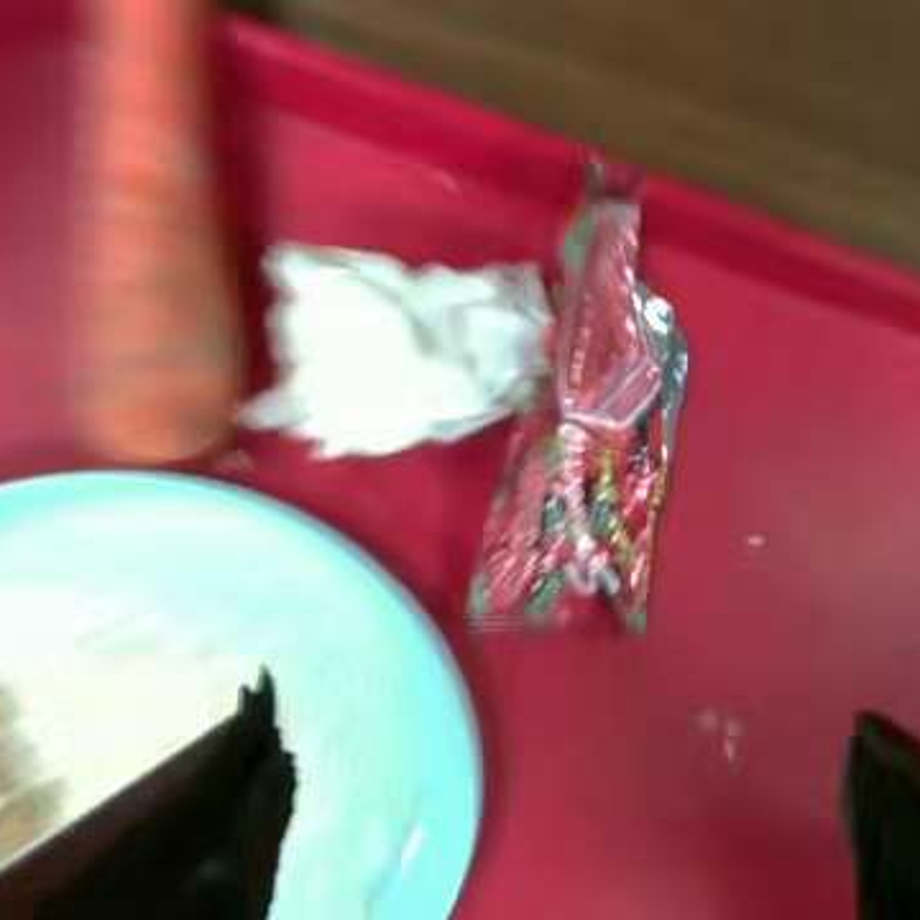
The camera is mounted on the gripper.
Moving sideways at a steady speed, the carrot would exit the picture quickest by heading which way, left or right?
left
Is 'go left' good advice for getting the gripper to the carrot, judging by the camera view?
yes
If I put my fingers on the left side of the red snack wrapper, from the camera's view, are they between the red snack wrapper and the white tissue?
yes
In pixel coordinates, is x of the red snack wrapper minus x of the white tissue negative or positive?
positive
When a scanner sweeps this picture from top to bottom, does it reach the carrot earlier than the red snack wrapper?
yes
